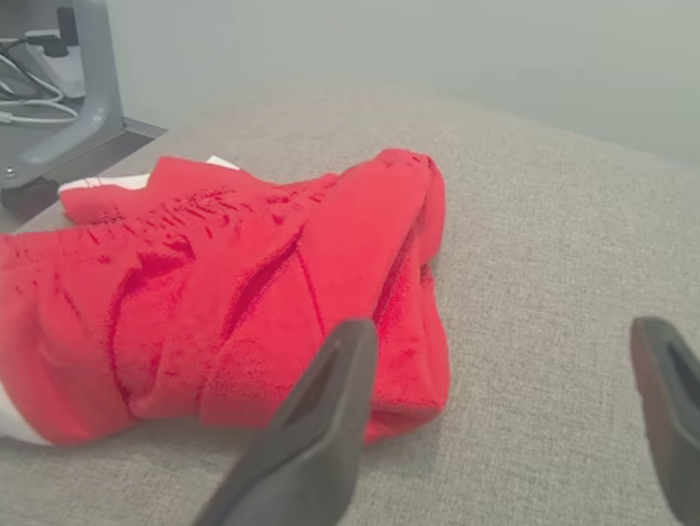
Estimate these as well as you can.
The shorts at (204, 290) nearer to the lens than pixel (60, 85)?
Yes.
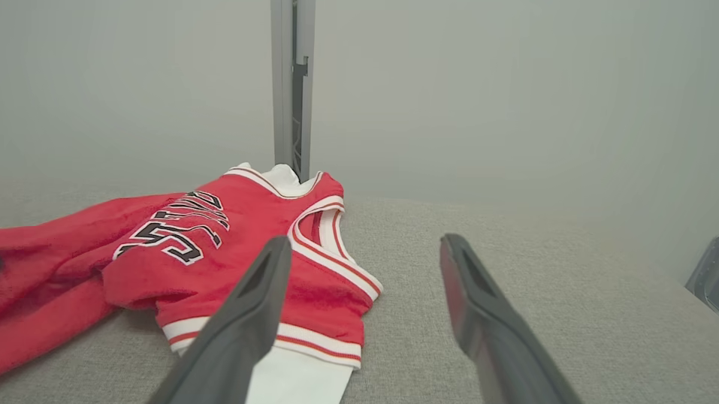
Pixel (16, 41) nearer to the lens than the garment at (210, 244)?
No.
